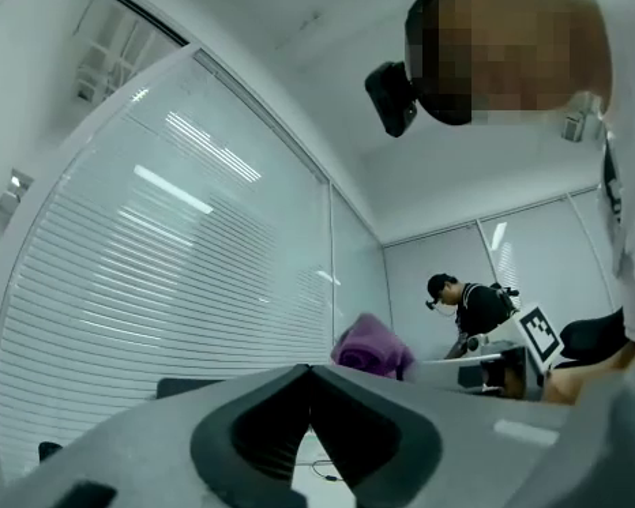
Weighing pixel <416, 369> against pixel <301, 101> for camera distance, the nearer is pixel <416, 369>.
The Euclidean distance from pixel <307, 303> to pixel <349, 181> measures 1.54 m.
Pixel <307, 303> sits 0.98 m from the camera.
